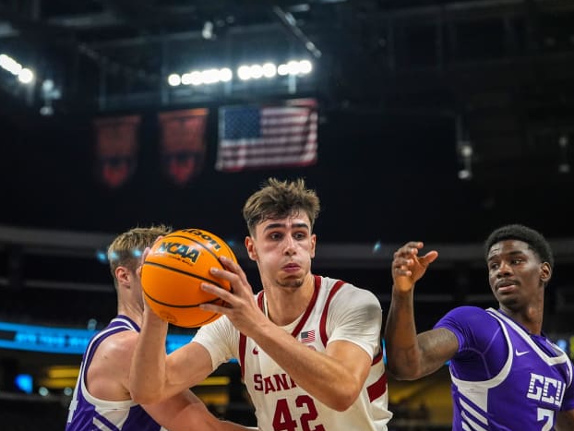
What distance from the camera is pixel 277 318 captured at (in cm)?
337

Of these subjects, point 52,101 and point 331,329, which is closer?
point 331,329

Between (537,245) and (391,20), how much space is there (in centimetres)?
949

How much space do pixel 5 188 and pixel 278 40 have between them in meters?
11.3

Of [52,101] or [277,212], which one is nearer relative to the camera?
[277,212]

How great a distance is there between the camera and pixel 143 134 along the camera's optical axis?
16.9 meters

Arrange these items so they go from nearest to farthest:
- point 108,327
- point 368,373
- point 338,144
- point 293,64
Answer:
point 368,373 → point 108,327 → point 293,64 → point 338,144

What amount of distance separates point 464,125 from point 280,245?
11.9 meters

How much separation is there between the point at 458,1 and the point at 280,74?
159 inches

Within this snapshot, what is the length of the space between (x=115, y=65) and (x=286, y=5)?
5.47m

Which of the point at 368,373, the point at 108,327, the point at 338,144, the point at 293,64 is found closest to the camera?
the point at 368,373

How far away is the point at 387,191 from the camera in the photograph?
21793 millimetres

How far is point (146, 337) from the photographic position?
2.91 meters

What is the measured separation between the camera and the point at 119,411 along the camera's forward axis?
355cm

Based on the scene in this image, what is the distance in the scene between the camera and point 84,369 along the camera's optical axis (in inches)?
143

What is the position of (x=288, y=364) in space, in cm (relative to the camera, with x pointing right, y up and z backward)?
(0, -53, -262)

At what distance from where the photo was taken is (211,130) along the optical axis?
17082 mm

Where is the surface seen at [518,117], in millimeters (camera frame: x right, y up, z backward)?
(4378, 1853, -13911)

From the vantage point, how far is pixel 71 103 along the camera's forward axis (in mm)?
14463

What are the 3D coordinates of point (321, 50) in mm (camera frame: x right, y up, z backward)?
(587, 2802, -12451)

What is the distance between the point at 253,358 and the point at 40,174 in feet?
63.2

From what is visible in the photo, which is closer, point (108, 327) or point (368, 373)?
point (368, 373)

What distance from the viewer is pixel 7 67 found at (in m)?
13.8
